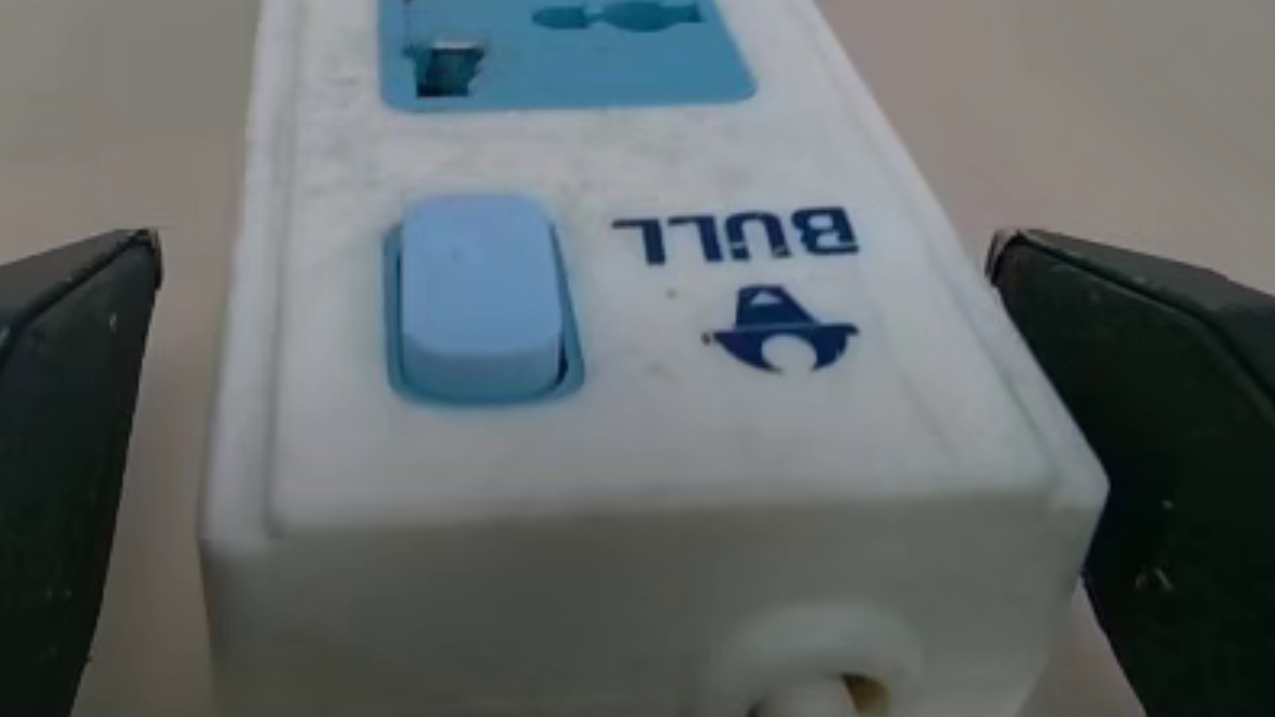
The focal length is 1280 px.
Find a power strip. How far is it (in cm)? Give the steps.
Position in the image: (631, 373)
Endpoints: (229, 302), (1019, 333)
Apparent span = √((1019 - 229)² + (333 - 302)²) = 791 px
True span ≈ 5.3 cm
Depth = focal length · true span / apparent span = 1280 · 5.3 / 791 = 8.6 cm
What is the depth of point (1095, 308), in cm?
8.9
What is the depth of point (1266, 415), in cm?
7.0
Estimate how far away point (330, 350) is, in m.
0.083
